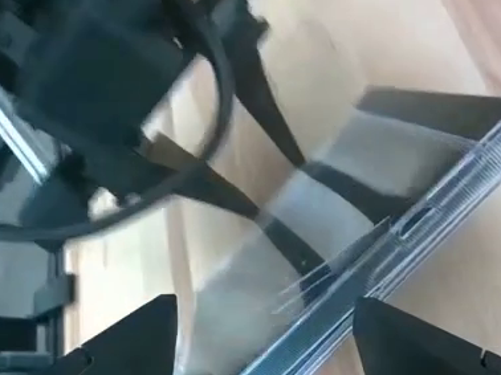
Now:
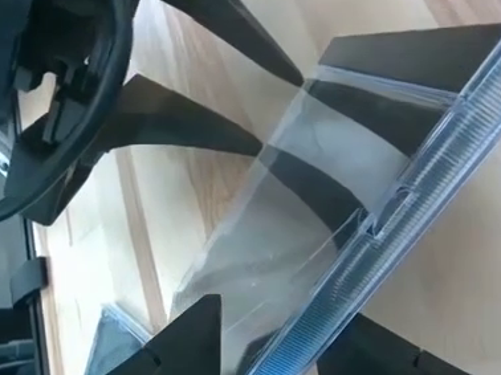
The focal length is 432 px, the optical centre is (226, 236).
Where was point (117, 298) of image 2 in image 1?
hidden
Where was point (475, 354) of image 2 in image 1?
out of view
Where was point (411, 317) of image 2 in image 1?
out of view
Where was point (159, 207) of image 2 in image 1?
[207, 237]
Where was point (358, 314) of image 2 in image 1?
on the gripper
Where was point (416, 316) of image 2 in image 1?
out of view
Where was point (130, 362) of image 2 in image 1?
on the gripper
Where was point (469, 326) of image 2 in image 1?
out of view
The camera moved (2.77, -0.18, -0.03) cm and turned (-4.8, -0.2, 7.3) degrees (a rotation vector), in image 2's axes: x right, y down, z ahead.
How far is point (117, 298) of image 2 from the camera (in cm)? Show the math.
In image 1: hidden, so can't triangulate
Estimated depth ≈ 27.3 cm
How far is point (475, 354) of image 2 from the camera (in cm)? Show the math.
In image 1: out of view, so can't triangulate
Estimated depth ≈ 13.8 cm
